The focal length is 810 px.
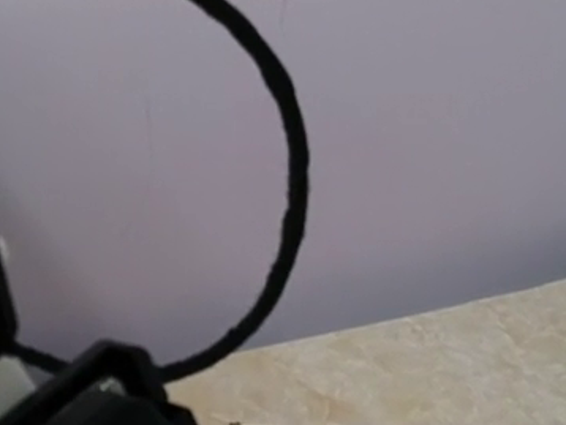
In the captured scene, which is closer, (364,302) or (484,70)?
(484,70)

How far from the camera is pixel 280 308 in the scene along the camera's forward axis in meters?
0.778

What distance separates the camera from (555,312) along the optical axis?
0.763 m

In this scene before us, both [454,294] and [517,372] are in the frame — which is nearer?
[517,372]

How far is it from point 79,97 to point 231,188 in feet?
0.517

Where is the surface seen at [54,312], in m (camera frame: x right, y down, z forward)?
(-0.202, 0.089, 0.698)

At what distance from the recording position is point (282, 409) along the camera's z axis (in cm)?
65.1

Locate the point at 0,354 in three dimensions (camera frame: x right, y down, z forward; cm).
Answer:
(-5.0, 2.5, 13.8)

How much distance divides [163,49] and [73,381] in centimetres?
47.1

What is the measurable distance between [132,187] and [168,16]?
14.8 cm

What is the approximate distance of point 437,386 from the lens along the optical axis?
0.674m

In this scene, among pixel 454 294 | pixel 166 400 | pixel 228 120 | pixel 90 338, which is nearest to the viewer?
pixel 166 400

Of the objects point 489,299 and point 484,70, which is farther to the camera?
point 489,299

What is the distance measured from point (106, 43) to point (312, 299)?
0.328m

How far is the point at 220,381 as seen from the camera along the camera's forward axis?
2.240ft

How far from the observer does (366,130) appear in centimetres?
71.5

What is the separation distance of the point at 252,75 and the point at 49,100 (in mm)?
165

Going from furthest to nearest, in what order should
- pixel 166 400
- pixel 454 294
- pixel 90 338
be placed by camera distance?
pixel 454 294 > pixel 90 338 > pixel 166 400

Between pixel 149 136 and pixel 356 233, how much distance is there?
0.229m

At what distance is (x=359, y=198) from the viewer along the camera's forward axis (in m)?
0.749

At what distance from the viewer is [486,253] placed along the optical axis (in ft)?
2.747

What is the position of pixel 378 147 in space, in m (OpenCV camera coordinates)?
(0.087, -0.059, 0.729)

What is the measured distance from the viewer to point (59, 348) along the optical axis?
2.354ft
